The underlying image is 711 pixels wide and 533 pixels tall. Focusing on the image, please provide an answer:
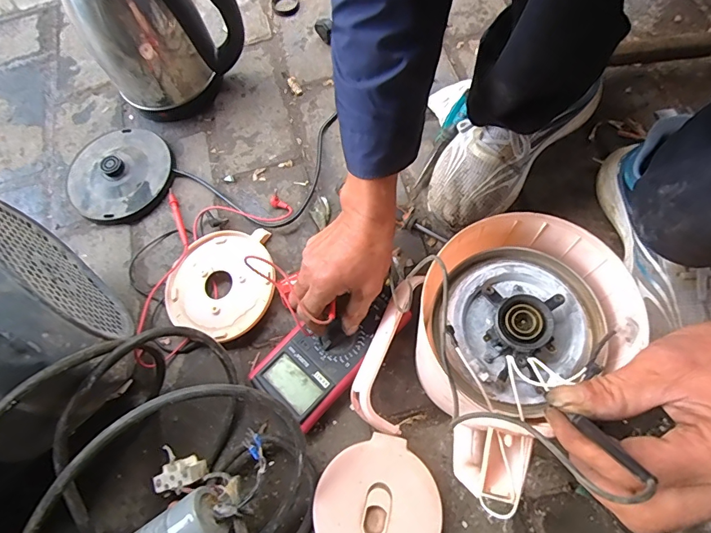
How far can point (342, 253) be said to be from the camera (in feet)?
1.33

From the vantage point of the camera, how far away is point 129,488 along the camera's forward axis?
0.47 m

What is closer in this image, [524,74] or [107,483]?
[524,74]

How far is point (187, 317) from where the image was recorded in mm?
528

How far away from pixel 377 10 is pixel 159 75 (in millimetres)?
452

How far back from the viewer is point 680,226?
0.35 m

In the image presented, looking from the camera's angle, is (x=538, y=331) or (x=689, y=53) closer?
(x=538, y=331)

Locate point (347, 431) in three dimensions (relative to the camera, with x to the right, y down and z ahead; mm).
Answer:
(-8, 183, 470)

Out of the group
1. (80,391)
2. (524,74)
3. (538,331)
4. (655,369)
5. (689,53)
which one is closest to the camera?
(655,369)

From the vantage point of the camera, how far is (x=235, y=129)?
63.3cm

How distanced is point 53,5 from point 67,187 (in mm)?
447

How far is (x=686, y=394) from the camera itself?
0.21 meters

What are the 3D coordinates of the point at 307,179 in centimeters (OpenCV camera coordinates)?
(-6.7, -12.1, 58.9)

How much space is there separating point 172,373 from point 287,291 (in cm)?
17.1

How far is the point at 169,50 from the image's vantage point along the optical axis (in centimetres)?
62.6

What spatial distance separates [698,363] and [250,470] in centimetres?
42.0

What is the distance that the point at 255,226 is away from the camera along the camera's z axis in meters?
0.56

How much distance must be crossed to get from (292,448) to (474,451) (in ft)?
0.61

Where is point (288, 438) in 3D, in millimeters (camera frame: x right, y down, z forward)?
(-72, 184, 453)

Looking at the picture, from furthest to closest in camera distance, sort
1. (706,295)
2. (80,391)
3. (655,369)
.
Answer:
(706,295), (80,391), (655,369)

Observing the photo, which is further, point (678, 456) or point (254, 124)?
point (254, 124)

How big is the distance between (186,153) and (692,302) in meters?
0.66

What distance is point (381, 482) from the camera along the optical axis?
42.9 centimetres
